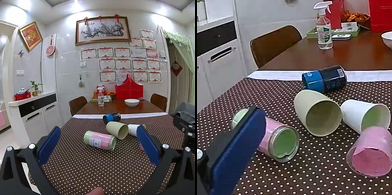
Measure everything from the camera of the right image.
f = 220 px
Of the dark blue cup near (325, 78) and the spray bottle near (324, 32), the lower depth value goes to the dark blue cup.
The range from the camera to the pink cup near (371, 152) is 317 millimetres.
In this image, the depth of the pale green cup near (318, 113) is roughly 488 millimetres.
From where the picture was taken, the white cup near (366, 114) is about 415 millimetres away.
